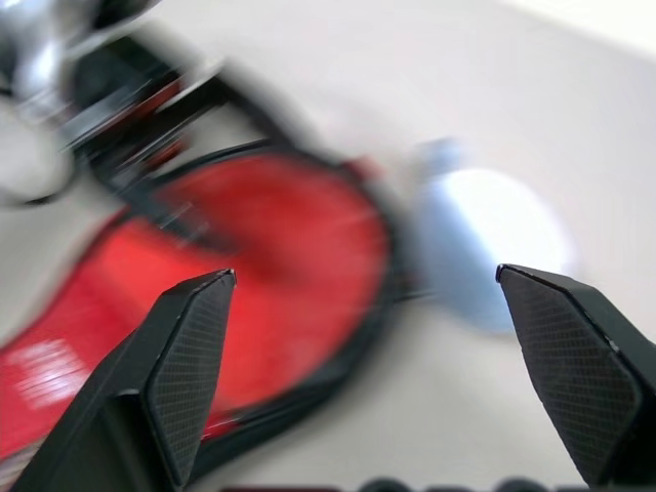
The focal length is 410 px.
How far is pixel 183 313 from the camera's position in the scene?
2.90 inches

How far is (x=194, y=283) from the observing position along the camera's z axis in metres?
0.09

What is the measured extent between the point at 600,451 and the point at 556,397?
0.01m

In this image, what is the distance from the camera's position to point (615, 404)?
0.06 meters

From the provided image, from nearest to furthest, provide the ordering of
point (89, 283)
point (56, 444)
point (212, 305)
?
point (56, 444) → point (212, 305) → point (89, 283)

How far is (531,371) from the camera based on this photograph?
9.0 centimetres

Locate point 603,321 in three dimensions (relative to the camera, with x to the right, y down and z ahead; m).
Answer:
(0.049, 0.013, 0.069)

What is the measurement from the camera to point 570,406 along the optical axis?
7.4 centimetres

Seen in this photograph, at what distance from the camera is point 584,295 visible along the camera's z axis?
0.249ft

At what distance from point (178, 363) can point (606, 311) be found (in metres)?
0.08

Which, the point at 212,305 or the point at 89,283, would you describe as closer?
the point at 212,305

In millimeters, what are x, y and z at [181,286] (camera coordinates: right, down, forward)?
(-30, 9, 87)

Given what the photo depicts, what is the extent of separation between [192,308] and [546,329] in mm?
72

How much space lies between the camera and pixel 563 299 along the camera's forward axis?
0.08 m

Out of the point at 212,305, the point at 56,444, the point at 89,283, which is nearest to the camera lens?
the point at 56,444

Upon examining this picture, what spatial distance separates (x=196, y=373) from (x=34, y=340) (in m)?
0.19

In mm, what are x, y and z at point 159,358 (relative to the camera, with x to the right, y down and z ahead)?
(-26, 18, 64)

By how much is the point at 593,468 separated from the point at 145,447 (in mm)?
75

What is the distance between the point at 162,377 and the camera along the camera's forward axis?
0.207 ft

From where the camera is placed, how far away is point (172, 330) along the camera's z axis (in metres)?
0.07

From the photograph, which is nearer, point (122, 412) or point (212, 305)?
point (122, 412)
